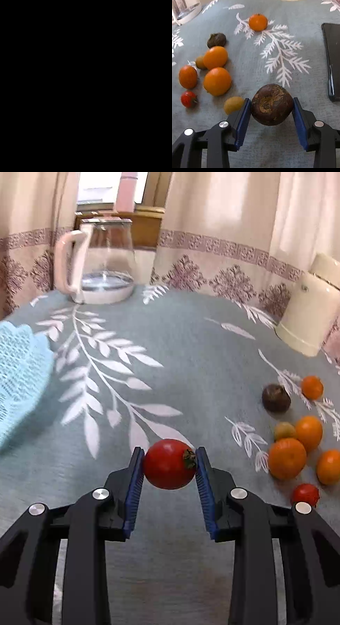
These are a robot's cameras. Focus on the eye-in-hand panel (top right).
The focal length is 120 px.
Range to the small tomato near <188, 99>? Measure in inches.
Answer: 6.5 inches
Tell me how far into the scene the yellow-green fruit near <233, 104> sits, measured from the camera. Measure in inches.
Answer: 5.5 inches
Find the distance between the yellow-green fruit near <233, 104> and the dark brown round fruit near <271, 104>. Measure in inches.
Answer: 2.0 inches
What is the distance between the camera and the spot at pixel <184, 91>? Measure in inches.
Answer: 8.0 inches
I need the depth offset of the spot at pixel <225, 61> relative to the dark brown round fruit near <271, 104>, please. Measure in inches.
Answer: 3.7 inches
I'd like the distance from the camera to the spot at pixel <215, 133>. Measure in inches.
Answer: 2.8 inches
Which one's further back, the spot at pixel <281, 23> or the spot at pixel <185, 73>?
Answer: the spot at pixel <281, 23>
